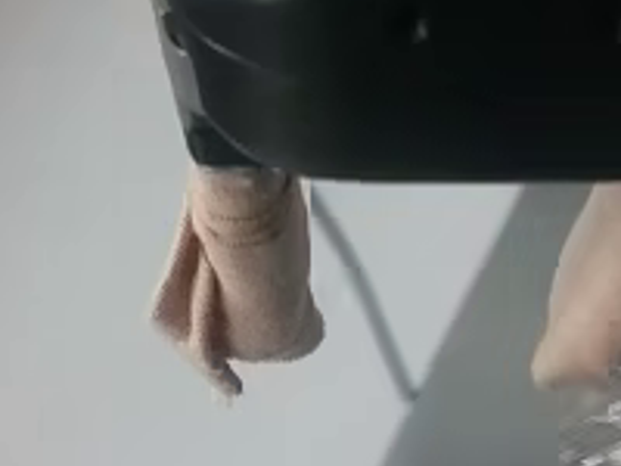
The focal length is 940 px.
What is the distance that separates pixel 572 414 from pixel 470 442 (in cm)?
3.5

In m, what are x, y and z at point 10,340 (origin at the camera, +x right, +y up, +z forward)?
(-0.115, -0.042, 0.374)

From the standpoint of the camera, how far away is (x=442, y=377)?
1.063ft

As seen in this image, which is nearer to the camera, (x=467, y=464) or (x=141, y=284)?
(x=467, y=464)

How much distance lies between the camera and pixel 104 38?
1.451 feet

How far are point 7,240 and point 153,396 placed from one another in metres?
0.100

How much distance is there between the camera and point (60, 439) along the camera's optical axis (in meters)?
0.348

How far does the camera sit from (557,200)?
348 mm

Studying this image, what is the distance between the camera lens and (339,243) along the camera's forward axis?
0.362m

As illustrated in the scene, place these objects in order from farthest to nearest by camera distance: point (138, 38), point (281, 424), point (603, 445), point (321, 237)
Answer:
point (138, 38)
point (321, 237)
point (281, 424)
point (603, 445)

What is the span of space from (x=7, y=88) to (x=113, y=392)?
6.45 inches

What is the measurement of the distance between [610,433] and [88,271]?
0.683 ft

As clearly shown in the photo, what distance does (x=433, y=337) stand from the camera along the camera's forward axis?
0.334m

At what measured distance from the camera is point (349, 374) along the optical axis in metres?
0.334

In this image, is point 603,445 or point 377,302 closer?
point 603,445

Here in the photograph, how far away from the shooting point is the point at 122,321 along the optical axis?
1.203 ft

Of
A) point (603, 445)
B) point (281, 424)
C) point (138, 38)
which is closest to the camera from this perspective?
point (603, 445)

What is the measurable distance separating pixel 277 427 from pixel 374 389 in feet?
0.119

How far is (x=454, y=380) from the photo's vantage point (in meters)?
0.322

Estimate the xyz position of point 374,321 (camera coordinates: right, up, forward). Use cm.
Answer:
(2.3, -3.2, 34.3)

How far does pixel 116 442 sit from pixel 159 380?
0.087 feet

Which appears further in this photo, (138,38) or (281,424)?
(138,38)

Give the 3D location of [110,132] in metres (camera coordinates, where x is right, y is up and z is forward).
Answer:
(-0.085, 0.043, 0.414)
